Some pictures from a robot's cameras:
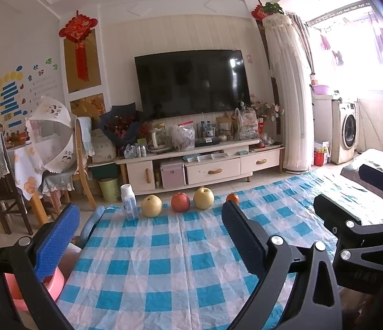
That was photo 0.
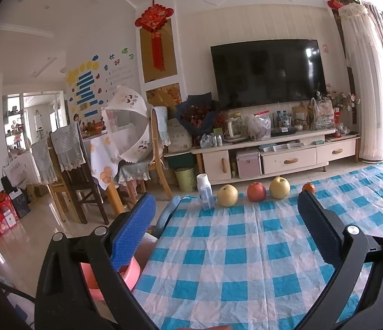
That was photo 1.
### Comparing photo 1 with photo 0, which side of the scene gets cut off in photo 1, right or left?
right

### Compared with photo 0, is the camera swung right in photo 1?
no

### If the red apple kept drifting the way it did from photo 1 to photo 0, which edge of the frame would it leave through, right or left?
left

